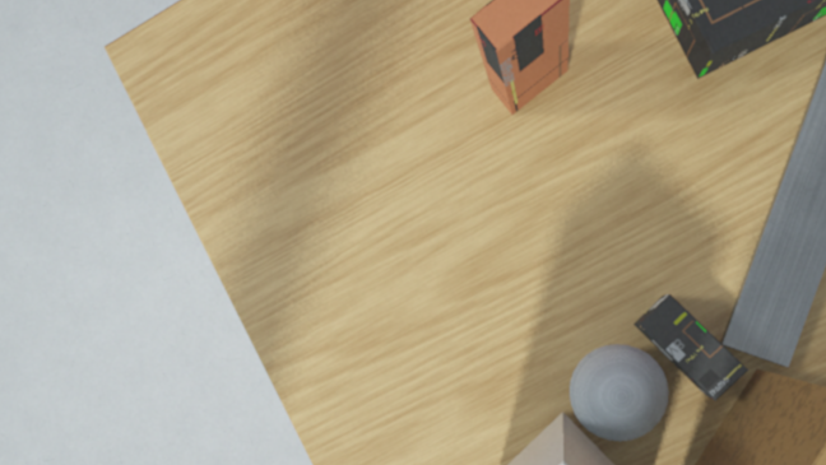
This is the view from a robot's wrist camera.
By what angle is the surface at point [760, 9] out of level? 0°
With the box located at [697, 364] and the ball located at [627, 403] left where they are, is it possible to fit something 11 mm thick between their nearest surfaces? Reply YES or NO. NO
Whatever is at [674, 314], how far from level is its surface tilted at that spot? 0°
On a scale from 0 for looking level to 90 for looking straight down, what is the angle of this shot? 79°
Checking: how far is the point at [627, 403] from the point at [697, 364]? 41 mm
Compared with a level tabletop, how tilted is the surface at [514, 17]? 0°
